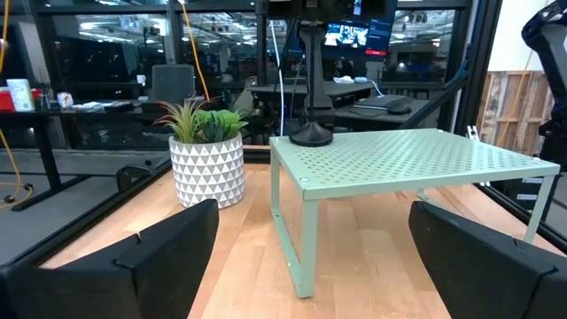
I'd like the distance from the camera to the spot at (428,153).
1.3 ft
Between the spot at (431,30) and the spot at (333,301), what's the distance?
12.3 ft
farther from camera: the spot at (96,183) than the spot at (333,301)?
yes
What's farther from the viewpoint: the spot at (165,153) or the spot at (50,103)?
the spot at (165,153)
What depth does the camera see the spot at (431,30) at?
10.7 ft
